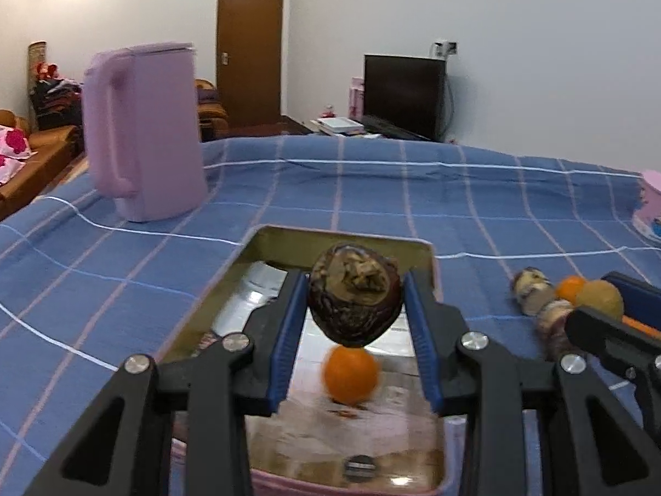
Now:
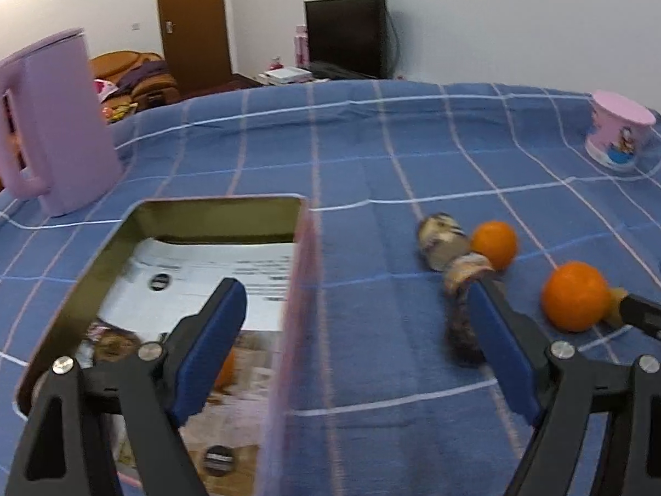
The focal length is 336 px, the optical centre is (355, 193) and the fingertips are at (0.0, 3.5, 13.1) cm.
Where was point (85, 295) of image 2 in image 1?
[208, 306]
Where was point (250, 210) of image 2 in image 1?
[378, 249]
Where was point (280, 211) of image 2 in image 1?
[409, 253]
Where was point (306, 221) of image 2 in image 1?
[434, 264]
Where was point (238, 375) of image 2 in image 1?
[373, 392]
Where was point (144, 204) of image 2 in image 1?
[265, 229]
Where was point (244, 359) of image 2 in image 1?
[378, 378]
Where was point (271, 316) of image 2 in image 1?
[397, 343]
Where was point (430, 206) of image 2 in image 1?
[514, 263]
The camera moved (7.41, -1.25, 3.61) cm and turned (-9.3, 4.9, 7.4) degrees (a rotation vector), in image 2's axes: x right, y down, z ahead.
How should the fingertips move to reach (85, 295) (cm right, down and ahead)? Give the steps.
Match in image 1: (208, 306)
Lens distortion: too large to triangulate
Depth ≈ 16.1 cm
Right of the camera ≈ -17.8 cm
Down from the camera ≈ 6.7 cm
From the fingertips = (right, down, depth) - fingertips = (-17.8, 6.7, 16.1) - (0.0, 3.5, 13.1) = (-17.8, 3.2, 3.0) cm
Is that point where the fingertips would close? no
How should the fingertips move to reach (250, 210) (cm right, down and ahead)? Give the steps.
Match in image 1: (378, 249)
Lens distortion: small
Corrected for the turn = (378, 249) rotated by (9.3, -4.9, -7.4) degrees = (353, 192)
Disparity in x = 353 - 250 = 103 px
Pixels from centre = 353 - 355 = -2 px
Depth = (focal length · move right - pixels from centre · move ahead) / disparity = (336 · 7.41 - (-2) · 3.61) / 103 = (2489.76 - (-7.22)) / 103 = 2496.98 / 103 = 24.2 cm
Right of the camera ≈ -7.8 cm
Down from the camera ≈ 1.3 cm
From the fingertips = (right, down, depth) - fingertips = (-7.8, 1.3, 24.2) - (0.0, 3.5, 13.1) = (-7.8, -2.2, 11.1) cm
Is that point where the fingertips would close? no
